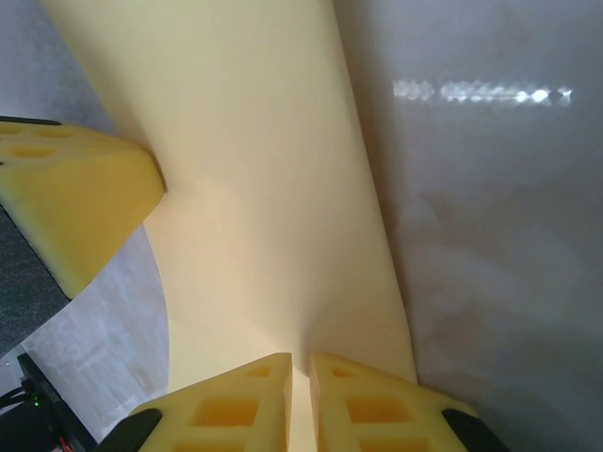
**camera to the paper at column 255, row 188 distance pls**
8.3 centimetres

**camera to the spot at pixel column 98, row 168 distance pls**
8.5 centimetres

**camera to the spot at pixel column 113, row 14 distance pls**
9.5 centimetres

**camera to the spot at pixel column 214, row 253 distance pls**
10.2 centimetres

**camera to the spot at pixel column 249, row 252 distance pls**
9.2 centimetres

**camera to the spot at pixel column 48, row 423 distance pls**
38.2 centimetres

